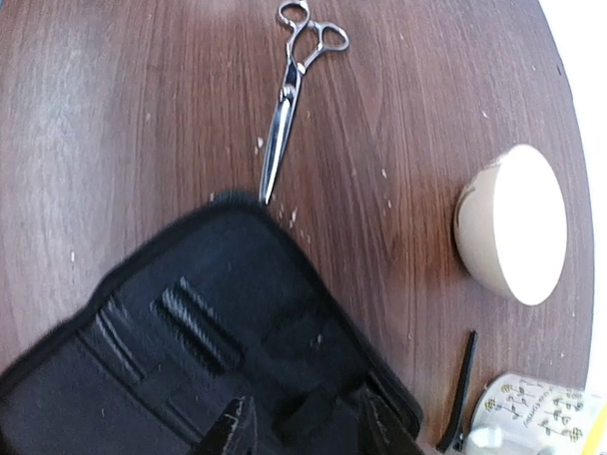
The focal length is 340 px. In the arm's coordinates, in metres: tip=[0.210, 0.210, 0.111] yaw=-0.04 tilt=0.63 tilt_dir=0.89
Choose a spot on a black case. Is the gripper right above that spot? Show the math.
Black case: pixel (220, 313)
Going straight down, the gripper lands at: (239, 344)
Error right in the picture ≈ -0.011 m
Error up in the picture ≈ 0.018 m
Picture right, in the arm's axes = (cos(yaw), sin(yaw)) = (cos(-0.04), sin(-0.04)) = (0.999, -0.040)
Picture up, in the arm's axes = (-sin(yaw), cos(yaw)) = (0.040, 0.999)
Move = error right × picture right + error up × picture up = -0.011 × (0.999, -0.040) + 0.018 × (0.040, 0.999) = (-0.010, 0.018) m
New position = tip + move = (0.210, 0.210) + (-0.010, 0.018) = (0.200, 0.228) m
Length of the move = √((-0.010)² + 0.018²) = 0.021 m
Lined up (within 0.02 m)? 0.021 ≥ 0.02, so no
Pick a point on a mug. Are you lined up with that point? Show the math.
Mug: pixel (532, 425)
Going straight down, the gripper lands at: (239, 344)
Error right in the picture ≈ 0.216 m
Error up in the picture ≈ -0.099 m
Picture right, in the arm's axes = (cos(yaw), sin(yaw)) = (cos(-0.04), sin(-0.04)) = (0.999, -0.040)
Picture up, in the arm's axes = (-sin(yaw), cos(yaw)) = (0.040, 0.999)
Move = error right × picture right + error up × picture up = 0.216 × (0.999, -0.040) + (-0.099) × (0.040, 0.999) = (0.212, -0.108) m
New position = tip + move = (0.210, 0.210) + (0.212, -0.108) = (0.422, 0.102) m
Length of the move = √(0.212² + (-0.108)²) = 0.238 m
Lined up (within 0.02 m)? 0.238 ≥ 0.02, so no
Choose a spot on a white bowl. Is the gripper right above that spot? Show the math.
White bowl: pixel (510, 221)
Going straight down, the gripper lands at: (239, 344)
Error right in the picture ≈ 0.163 m
Error up in the picture ≈ 0.067 m
Picture right, in the arm's axes = (cos(yaw), sin(yaw)) = (cos(-0.04), sin(-0.04)) = (0.999, -0.040)
Picture up, in the arm's axes = (-sin(yaw), cos(yaw)) = (0.040, 0.999)
Move = error right × picture right + error up × picture up = 0.163 × (0.999, -0.040) + 0.067 × (0.040, 0.999) = (0.166, 0.060) m
New position = tip + move = (0.210, 0.210) + (0.166, 0.060) = (0.376, 0.270) m
Length of the move = √(0.166² + 0.060²) = 0.177 m
Lined up (within 0.02 m)? 0.177 ≥ 0.02, so no
